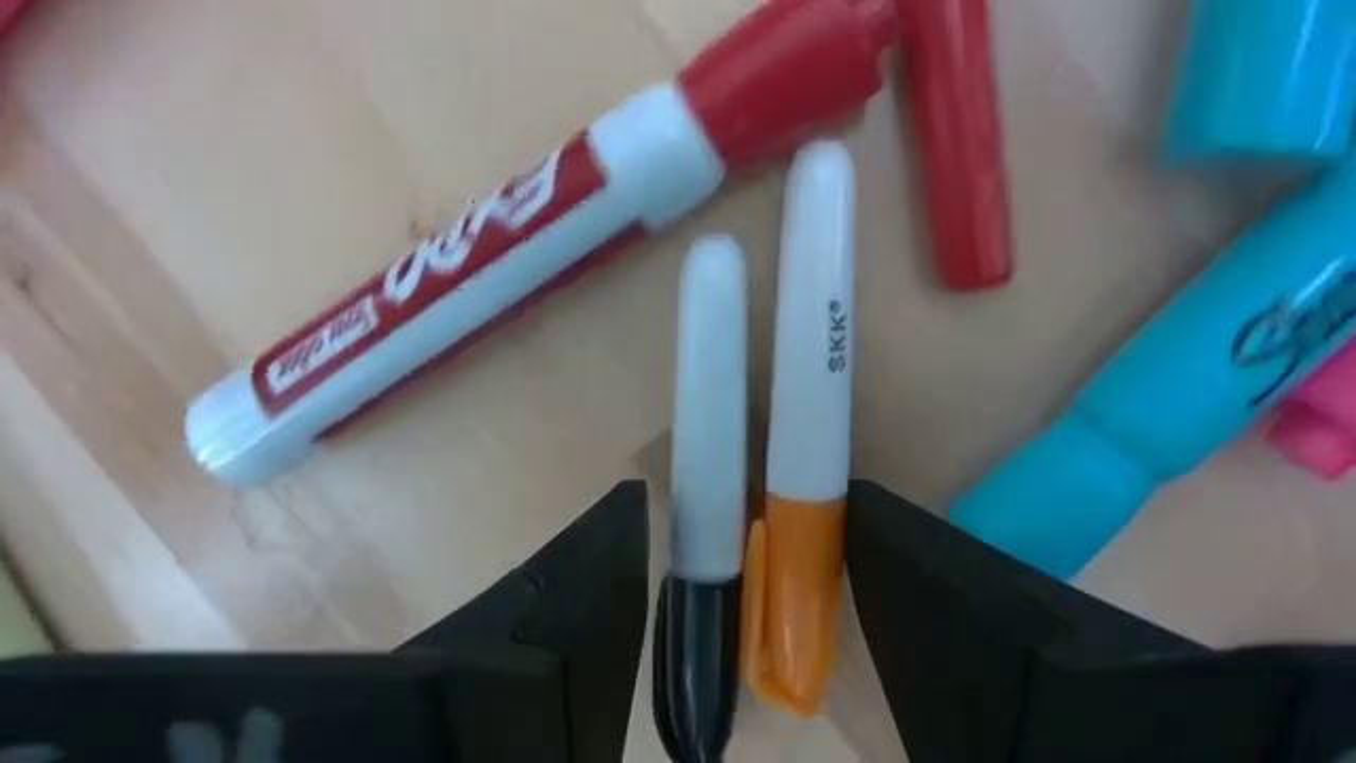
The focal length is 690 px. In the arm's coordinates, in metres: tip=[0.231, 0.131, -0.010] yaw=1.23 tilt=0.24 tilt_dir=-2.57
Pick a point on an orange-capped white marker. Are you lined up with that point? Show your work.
Orange-capped white marker: at (799, 414)
Going straight down, the gripper lands at: (746, 501)
Offset right in the image ~ 0.008 m
Offset up in the image ~ 0.017 m
Image right, in the arm's axes = (cos(yaw), sin(yaw)) = (cos(1.23), sin(1.23)) = (0.334, 0.942)
Image up, in the arm's axes = (-sin(yaw), cos(yaw)) = (-0.942, 0.334)
Move = offset right * image right + offset up * image up = 0.008 * (0.334, 0.942) + 0.017 * (-0.942, 0.334) = (-0.013, 0.013) m
Goal = tip + move = (0.231, 0.131) + (-0.013, 0.013) = (0.218, 0.144) m
Length of the move = sqrt((-0.013)**2 + 0.013**2) = 0.018 m
Lined up (within 0.02 m)? 0.018 < 0.02, so yes
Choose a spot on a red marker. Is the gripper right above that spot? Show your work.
Red marker: at (520, 223)
Going straight down, the gripper lands at: (746, 501)
Offset right in the image ~ -0.030 m
Offset up in the image ~ 0.042 m
Image right, in the arm's axes = (cos(yaw), sin(yaw)) = (cos(1.23), sin(1.23)) = (0.334, 0.942)
Image up, in the arm's axes = (-sin(yaw), cos(yaw)) = (-0.942, 0.334)
Move = offset right * image right + offset up * image up = -0.030 * (0.334, 0.942) + 0.042 * (-0.942, 0.334) = (-0.050, -0.014) m
Goal = tip + move = (0.231, 0.131) + (-0.050, -0.014) = (0.181, 0.117) m
Length of the move = sqrt((-0.050)**2 + (-0.014)**2) = 0.052 m
Lined up (within 0.02 m)? 0.052 >= 0.02, so no
